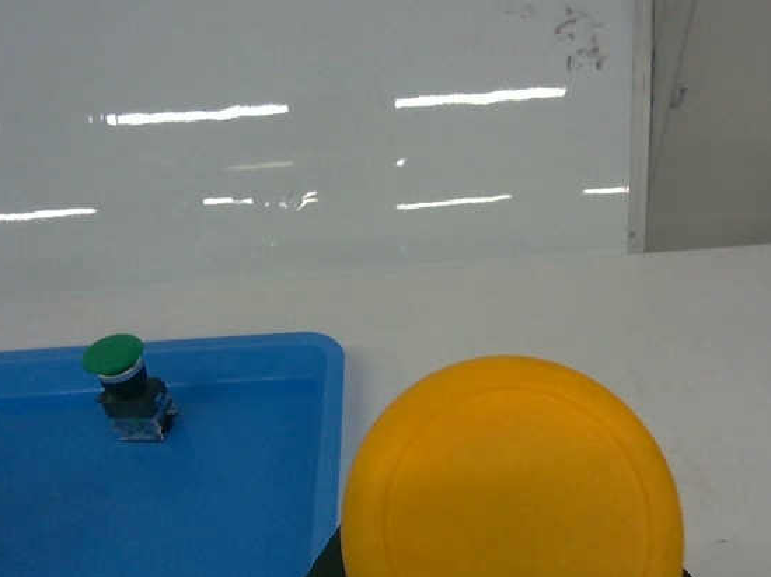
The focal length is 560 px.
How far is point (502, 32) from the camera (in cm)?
55.1
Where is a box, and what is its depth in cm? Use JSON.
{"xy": [55, 562], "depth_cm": 34.1}
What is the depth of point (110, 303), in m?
0.563
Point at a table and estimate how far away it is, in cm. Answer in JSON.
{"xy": [756, 352], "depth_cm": 48.4}
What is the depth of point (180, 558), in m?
0.340
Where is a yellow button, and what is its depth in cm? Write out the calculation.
Position in the image: (513, 511)
Edge pixels: (342, 513), (681, 513)
Span in pixels = 681 - 342 = 339 px
Physical span: about 4.0 cm
Distance = focal length * physical span / span in pixels = 560 * 4.0 / 339 = 6.6 cm
